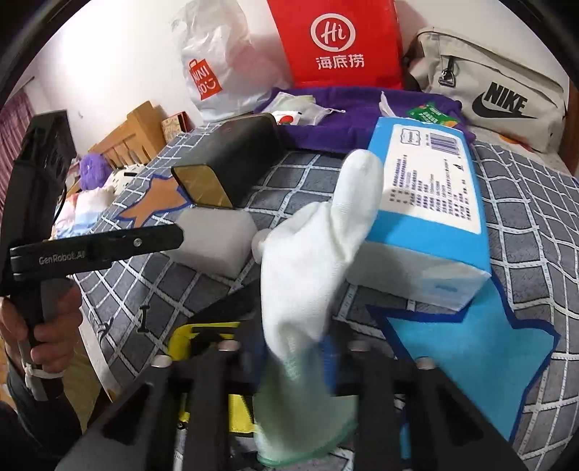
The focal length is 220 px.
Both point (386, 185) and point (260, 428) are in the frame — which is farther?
point (386, 185)

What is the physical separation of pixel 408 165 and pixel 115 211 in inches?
18.05

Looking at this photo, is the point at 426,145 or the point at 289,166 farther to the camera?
the point at 289,166

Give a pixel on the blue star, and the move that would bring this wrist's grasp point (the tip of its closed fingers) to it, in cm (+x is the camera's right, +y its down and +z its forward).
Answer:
(470,355), offset (10.9, 3.2, -3.5)

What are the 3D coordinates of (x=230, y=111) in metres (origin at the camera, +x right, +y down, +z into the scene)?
(-0.148, -0.313, 0.434)

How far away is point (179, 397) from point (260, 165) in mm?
242

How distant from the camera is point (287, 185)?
9.29 inches

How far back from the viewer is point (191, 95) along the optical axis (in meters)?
0.430

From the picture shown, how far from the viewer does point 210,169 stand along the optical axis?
0.625 ft

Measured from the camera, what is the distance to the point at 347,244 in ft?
0.298

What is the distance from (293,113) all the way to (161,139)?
822 mm

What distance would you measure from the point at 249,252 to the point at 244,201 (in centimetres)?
7.5

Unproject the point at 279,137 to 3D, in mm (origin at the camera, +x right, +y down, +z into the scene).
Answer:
(-19, -140, 260)

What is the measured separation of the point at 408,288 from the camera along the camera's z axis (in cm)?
12.2

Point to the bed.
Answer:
(524, 188)

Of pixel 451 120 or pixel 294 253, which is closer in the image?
pixel 294 253

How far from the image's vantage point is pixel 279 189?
23.6 cm

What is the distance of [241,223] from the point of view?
0.574 feet

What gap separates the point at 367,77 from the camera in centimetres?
31.2
